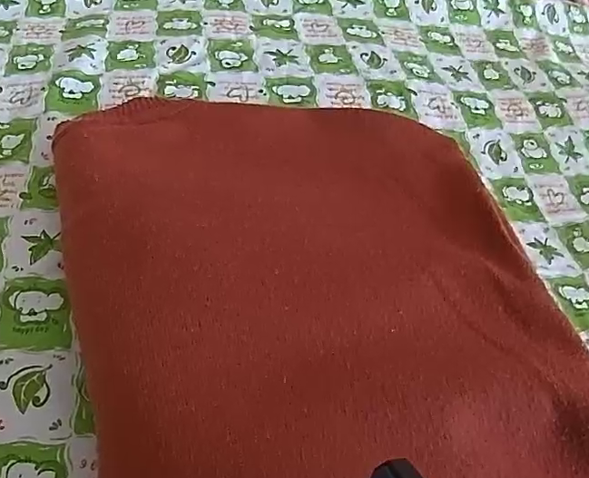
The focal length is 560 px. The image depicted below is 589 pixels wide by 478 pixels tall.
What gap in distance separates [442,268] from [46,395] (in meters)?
0.193

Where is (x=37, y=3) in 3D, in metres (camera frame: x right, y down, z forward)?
(-0.217, -0.223, 0.440)

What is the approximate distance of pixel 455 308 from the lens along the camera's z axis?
0.825 ft

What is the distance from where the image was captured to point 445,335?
0.785 ft

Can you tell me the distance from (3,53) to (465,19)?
438 mm

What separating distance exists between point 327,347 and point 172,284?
0.224 ft

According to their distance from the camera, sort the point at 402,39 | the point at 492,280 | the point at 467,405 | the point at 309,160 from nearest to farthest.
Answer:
the point at 467,405, the point at 492,280, the point at 309,160, the point at 402,39

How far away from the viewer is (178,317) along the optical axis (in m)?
0.215

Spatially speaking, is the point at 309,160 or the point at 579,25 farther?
the point at 579,25

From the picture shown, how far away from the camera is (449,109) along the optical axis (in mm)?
443

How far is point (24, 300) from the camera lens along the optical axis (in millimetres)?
254

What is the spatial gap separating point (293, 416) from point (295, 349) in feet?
0.097

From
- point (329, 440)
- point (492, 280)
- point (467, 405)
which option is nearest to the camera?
point (329, 440)

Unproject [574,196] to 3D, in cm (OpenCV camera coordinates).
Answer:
(22.9, -3.9, 41.0)

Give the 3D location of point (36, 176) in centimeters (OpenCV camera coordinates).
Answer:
(-15.8, -4.2, 32.2)

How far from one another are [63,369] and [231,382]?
0.088 m

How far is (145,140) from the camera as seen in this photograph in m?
0.304

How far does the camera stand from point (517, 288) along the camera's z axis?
10.31 inches

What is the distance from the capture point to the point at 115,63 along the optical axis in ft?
1.313

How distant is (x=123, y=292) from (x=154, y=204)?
0.057 metres

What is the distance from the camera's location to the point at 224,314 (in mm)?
220

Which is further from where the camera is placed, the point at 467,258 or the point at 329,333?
the point at 467,258

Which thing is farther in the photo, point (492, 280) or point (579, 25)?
point (579, 25)
